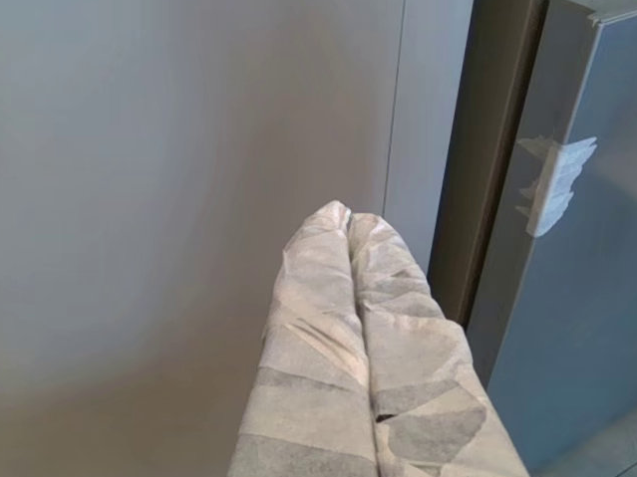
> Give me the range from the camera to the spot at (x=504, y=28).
53.0 cm.
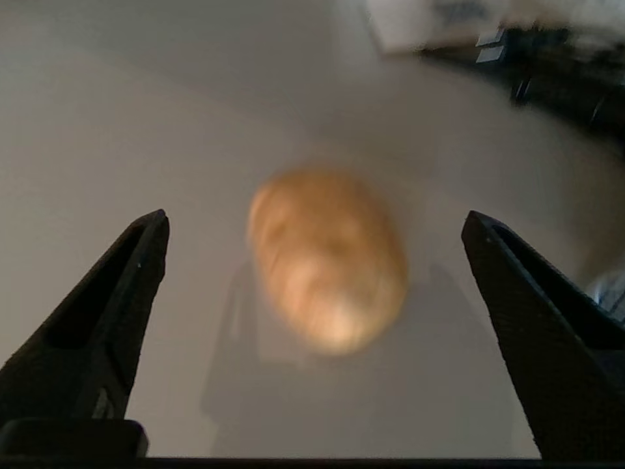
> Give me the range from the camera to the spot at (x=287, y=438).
15.2 cm.
